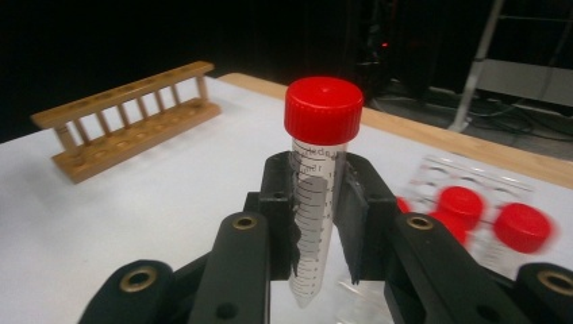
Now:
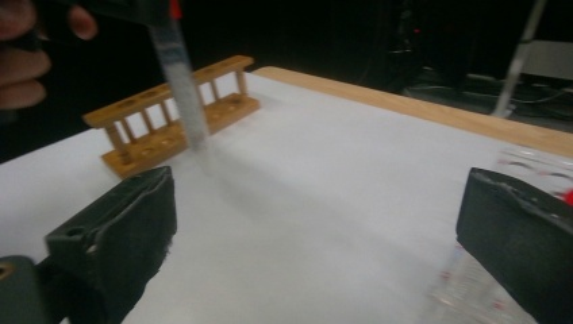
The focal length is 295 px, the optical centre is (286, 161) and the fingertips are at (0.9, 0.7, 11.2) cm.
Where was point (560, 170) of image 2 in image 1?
[468, 175]
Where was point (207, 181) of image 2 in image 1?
[157, 183]
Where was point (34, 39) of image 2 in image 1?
out of view
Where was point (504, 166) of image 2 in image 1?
[425, 171]
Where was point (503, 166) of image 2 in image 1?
[424, 171]
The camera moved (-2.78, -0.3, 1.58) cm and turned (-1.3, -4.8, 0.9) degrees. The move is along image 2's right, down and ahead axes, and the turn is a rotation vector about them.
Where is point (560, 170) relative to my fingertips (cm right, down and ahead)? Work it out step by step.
Same point in image 1: (468, 175)
Lens distortion: small
Corrected for the turn = (468, 175) rotated by (1.3, 4.8, -0.9) degrees = (504, 166)
Disparity in x = 504 − 560 = -56 px
Pixels from centre = 504 − 286 = 218 px
Depth = (focal length × move right − pixels from centre × move ahead) ÷ disparity = (295 × (-2.78) − 218 × 1.58) ÷ (-56) = (-820.1 − 344.44) ÷ (-56) = -1164.54 ÷ (-56) = 20.8 cm
Right of the camera ≈ 19.5 cm
Down from the camera ≈ 0.7 cm
Offset = (right, down, depth) − fingertips = (19.5, 0.7, 20.8) − (0.9, 0.7, 11.2) = (18.6, 0.0, 9.6) cm
Between the fingers? no
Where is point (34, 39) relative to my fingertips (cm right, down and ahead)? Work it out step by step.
Same point in image 1: out of view, so can't triangulate
Estimated depth ≈ 15.7 cm
Right of the camera = (x − centre x) × depth ÷ focal length = (34 − 286) × 15.7 ÷ 295 = -13.4 cm
Down from the camera = (y − centre y) × depth ÷ focal length = (39 − 161) × 15.7 ÷ 295 = -6.5 cm
Offset = (right, down, depth) − fingertips = (-13.4, -6.5, 15.7) − (0.9, 0.7, 11.2) = (-14.3, -7.2, 4.5) cm
Between the fingers? no
